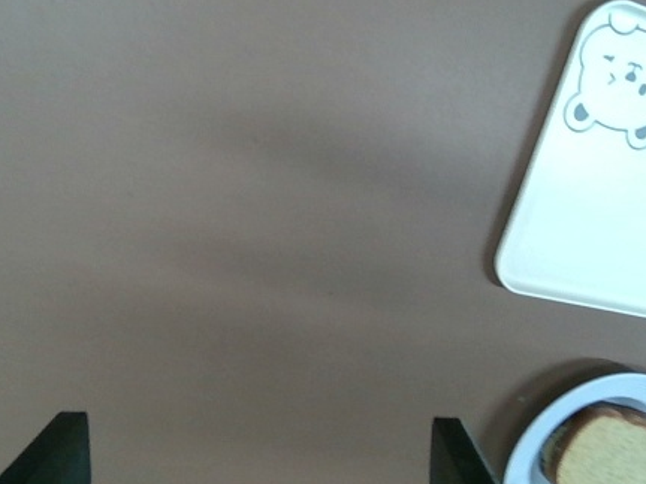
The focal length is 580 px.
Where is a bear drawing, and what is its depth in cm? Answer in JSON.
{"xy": [633, 72], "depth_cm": 50.2}
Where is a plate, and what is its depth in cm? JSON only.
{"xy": [640, 392], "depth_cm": 57.8}
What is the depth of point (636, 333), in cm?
59.5
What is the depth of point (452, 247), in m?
0.519
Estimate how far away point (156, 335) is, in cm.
48.6
